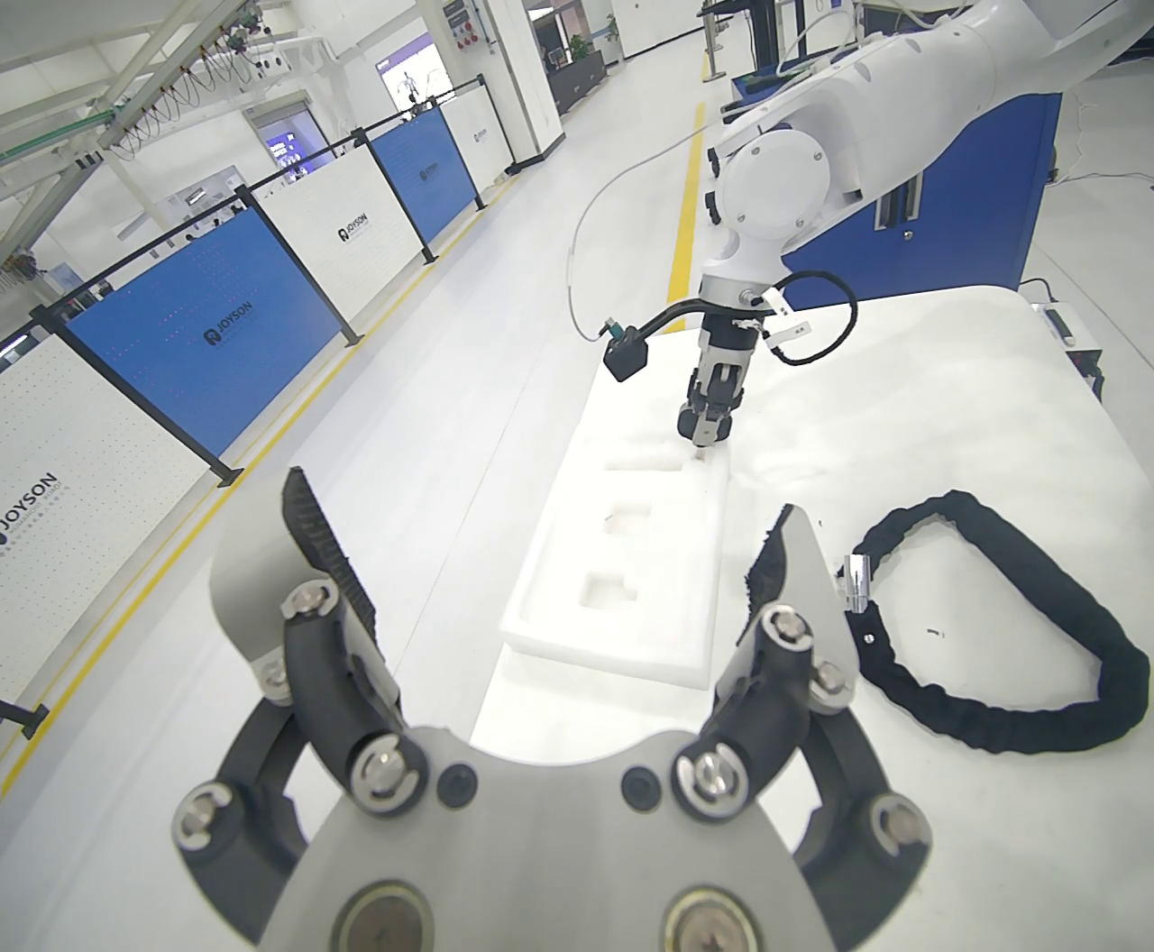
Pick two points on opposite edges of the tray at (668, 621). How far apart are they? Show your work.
Physical span ≈ 20.4 cm
Opposite edges: (537, 527), (719, 562)
Apparent span = √((719 − 537)² + (562 − 527)²) = 185 px
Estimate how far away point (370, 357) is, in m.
3.096
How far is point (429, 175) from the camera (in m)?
4.165
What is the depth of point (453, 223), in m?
4.938
